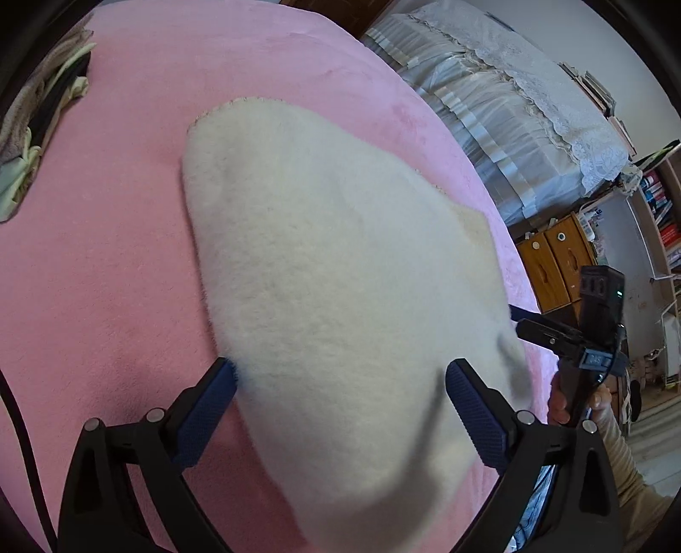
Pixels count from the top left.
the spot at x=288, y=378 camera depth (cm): 10.7
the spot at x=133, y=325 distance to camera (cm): 11.7
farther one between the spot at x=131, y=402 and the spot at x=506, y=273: spot at x=506, y=273
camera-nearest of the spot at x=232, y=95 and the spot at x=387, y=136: spot at x=232, y=95
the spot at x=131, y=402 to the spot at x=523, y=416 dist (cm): 18.2
